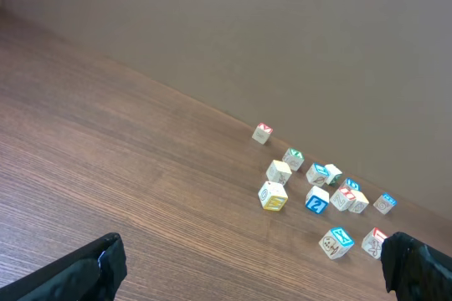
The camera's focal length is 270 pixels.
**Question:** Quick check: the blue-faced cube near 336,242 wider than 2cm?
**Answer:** yes

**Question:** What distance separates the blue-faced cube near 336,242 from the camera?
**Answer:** roughly 37.4cm

